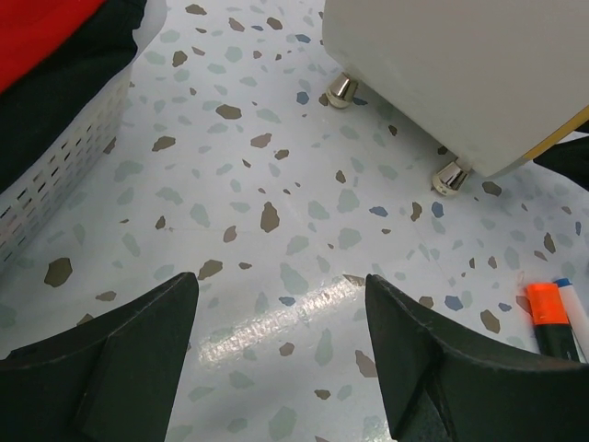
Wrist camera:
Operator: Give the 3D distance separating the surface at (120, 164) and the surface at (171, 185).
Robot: 4.0 cm
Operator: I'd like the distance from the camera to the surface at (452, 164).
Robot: 31.4 cm
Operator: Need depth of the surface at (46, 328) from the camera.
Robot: 20.6 cm
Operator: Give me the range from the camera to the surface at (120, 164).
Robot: 25.9 cm
